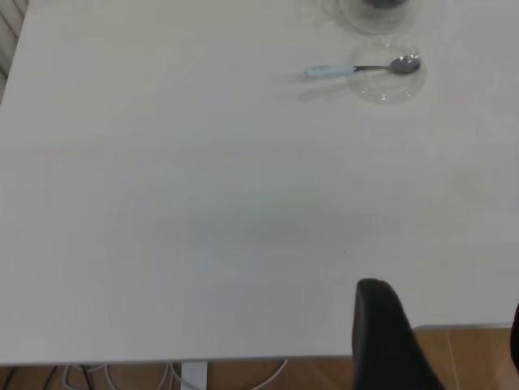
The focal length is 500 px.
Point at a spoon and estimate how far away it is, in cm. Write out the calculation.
Location: (406, 64)
Opposite edges: (306, 76), (420, 63)
Apparent span = √((420 - 306)² + (76 - 63)²) = 115 px
Actual span ≈ 13.3 cm
Distance = focal length · actual span / apparent span = 500 · 13.3 / 115 = 57.8 cm
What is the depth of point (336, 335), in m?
0.449
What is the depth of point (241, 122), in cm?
55.1
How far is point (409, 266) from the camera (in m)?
0.475
